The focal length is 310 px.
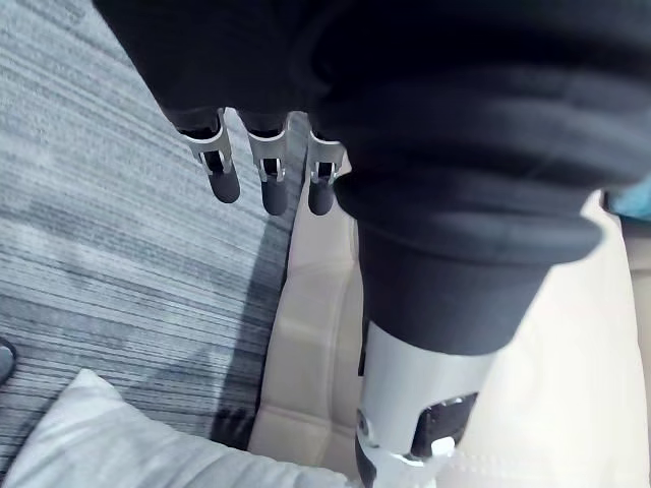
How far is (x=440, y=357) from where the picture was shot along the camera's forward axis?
0.226 ft

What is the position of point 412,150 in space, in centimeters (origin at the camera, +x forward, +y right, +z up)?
(6.1, 1.5, 2.0)

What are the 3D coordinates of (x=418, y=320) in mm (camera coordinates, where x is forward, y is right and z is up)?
(67, 19, -15)

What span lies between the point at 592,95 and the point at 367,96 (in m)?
0.04

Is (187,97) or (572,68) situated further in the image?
(187,97)

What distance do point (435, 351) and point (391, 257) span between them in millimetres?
23

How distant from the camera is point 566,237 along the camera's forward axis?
6.2 centimetres

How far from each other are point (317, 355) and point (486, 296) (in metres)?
0.47

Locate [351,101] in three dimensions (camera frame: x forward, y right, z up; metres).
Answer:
(0.063, 0.004, 0.031)

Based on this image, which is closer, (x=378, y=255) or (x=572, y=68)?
(x=572, y=68)

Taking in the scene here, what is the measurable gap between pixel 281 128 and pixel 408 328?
0.371 feet

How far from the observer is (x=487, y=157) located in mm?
56

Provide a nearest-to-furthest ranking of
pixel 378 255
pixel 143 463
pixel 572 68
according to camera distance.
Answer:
pixel 572 68
pixel 378 255
pixel 143 463

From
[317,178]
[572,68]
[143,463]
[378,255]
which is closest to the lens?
[572,68]

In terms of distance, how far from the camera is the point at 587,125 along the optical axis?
0.05 meters

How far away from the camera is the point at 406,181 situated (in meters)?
0.06

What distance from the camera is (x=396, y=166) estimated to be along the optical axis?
0.209 feet

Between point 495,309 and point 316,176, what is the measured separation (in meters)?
0.12

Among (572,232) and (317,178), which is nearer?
(572,232)

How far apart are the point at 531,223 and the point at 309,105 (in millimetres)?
56

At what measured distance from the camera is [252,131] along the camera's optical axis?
13.7 centimetres

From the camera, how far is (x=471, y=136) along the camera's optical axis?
0.181 ft

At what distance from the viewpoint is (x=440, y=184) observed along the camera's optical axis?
60mm
